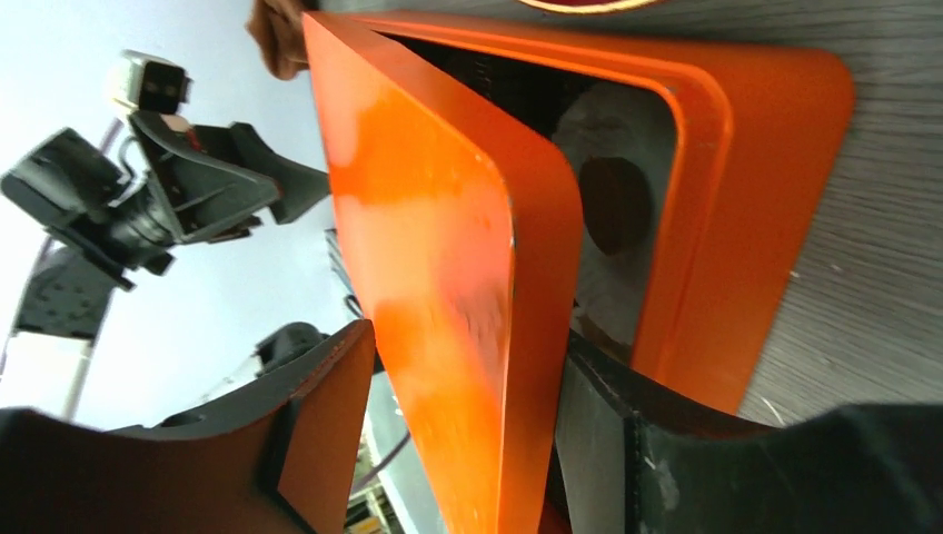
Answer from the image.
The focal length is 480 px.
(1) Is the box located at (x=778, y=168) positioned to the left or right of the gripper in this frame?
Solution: Right
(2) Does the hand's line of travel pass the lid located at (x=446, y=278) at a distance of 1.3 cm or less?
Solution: No
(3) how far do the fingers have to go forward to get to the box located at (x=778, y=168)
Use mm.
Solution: 9 mm
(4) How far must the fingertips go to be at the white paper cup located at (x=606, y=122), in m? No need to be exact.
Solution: 0.10 m
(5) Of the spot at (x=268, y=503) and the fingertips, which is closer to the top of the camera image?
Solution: The fingertips
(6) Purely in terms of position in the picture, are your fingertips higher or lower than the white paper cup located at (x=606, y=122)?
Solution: Lower
